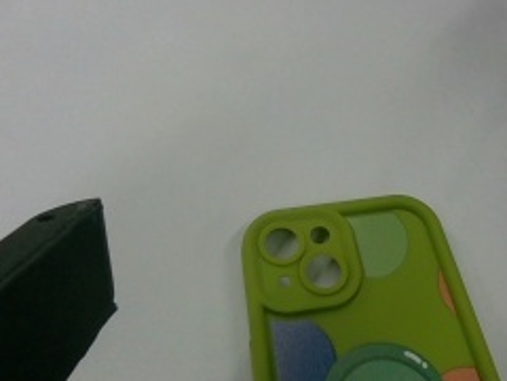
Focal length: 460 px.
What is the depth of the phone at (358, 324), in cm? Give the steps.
True span ≈ 7.8 cm
Opposite edges: (251, 337), (473, 312)
Span in pixels = √((473 - 251)² + (337 - 312)²) = 223 px
Distance from the camera = focal length × true span / span in pixels = 460 × 7.8 / 223 = 16.1 cm
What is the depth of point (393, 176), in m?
0.21
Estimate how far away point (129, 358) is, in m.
0.16
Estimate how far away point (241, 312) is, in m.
0.17
